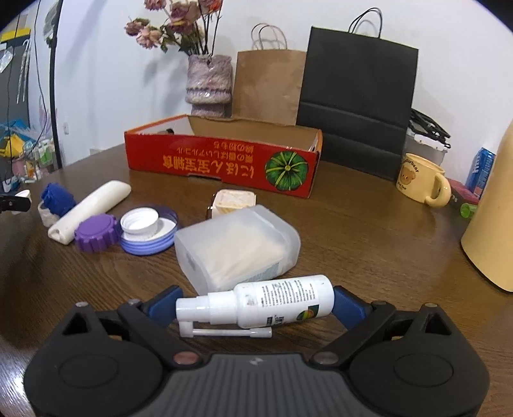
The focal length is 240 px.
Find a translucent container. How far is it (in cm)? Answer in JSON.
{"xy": [244, 245], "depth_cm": 17.4}
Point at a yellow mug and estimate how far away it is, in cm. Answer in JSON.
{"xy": [421, 181], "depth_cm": 37.5}
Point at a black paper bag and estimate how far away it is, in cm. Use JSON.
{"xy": [358, 80], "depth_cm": 40.5}
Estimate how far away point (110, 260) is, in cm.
19.4
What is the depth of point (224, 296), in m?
0.122
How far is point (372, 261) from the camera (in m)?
0.231
